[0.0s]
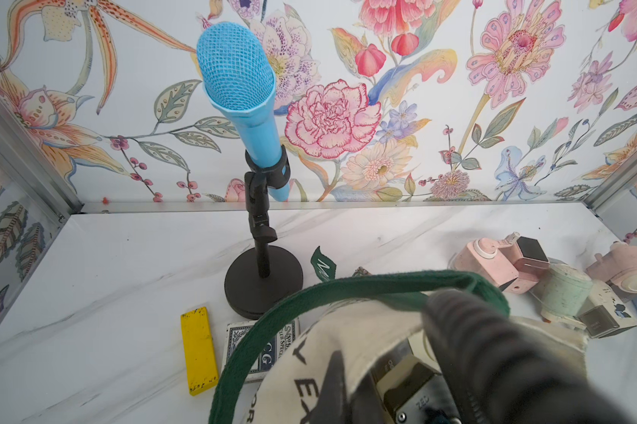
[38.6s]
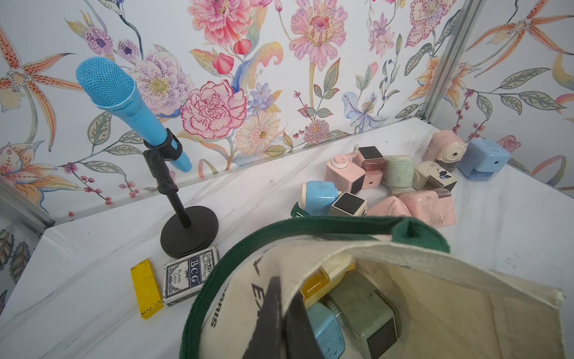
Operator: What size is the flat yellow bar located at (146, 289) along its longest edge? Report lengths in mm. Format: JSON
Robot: {"answer_mm": 90}
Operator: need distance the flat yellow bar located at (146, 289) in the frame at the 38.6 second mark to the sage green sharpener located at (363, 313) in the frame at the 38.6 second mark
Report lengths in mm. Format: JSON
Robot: {"answer_mm": 334}
